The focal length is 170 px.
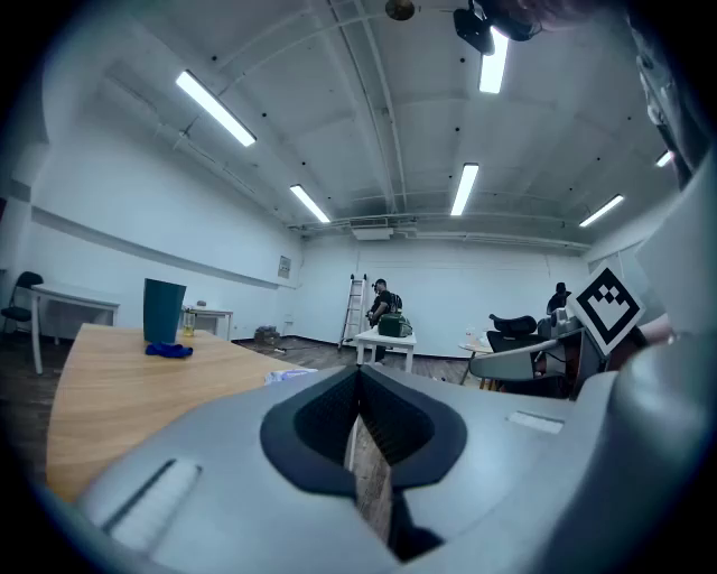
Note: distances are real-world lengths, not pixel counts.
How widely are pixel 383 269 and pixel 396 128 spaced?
297.0 centimetres

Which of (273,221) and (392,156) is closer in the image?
(392,156)

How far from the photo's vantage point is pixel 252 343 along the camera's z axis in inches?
125.03

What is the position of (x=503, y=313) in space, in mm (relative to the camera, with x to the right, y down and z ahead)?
(3321, 728, 3091)

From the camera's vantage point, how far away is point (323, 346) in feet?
12.803

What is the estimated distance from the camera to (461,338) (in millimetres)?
3285

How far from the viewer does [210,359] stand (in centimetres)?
52.1

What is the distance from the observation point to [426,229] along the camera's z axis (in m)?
3.715

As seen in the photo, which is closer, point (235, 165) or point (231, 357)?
point (231, 357)

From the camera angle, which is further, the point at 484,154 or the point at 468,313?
the point at 468,313

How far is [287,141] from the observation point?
207.0 centimetres

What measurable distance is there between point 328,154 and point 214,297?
3.193m

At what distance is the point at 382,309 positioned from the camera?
2978mm

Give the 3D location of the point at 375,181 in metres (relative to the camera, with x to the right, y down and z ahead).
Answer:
(0.360, -1.910, 2.931)

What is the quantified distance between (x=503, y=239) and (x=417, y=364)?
11.041ft

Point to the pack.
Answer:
[290, 378]

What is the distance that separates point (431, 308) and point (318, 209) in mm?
3186

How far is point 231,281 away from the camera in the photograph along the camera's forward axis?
2.868 m
